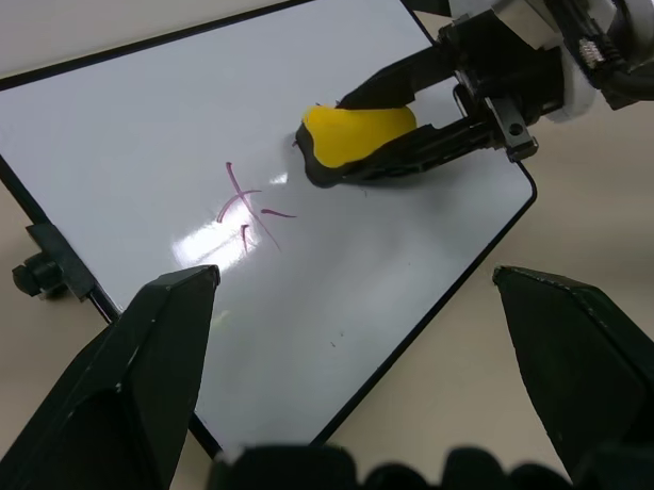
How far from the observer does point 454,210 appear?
0.861 feet

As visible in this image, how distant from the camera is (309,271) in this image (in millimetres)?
201

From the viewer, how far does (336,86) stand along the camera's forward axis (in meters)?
0.246

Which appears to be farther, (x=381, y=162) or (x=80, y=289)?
(x=381, y=162)

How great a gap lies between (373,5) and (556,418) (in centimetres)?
29.0

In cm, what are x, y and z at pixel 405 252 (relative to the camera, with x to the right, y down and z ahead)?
(4.3, 0.5, 23.3)

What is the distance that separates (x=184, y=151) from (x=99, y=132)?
3.5 centimetres

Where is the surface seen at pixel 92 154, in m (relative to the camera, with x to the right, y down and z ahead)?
(-0.095, -0.036, 0.167)

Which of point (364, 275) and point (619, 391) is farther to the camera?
point (364, 275)

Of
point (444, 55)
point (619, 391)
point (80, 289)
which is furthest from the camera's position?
point (444, 55)

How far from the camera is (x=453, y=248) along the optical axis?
252mm

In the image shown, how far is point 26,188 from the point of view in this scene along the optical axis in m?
0.152

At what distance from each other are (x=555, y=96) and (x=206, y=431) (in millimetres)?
209

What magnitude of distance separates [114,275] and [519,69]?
0.624 feet

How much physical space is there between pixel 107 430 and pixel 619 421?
77 mm

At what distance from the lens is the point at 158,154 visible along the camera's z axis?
7.14 inches

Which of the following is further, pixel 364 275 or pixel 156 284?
pixel 364 275

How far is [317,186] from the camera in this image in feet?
0.715

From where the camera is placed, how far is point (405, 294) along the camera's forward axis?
224mm

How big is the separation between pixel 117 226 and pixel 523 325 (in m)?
0.147

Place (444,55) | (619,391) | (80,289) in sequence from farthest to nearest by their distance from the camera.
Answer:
(444,55) → (80,289) → (619,391)

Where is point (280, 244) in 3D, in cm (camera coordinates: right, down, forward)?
(-2.2, 0.0, 19.8)

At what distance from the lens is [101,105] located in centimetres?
17.5
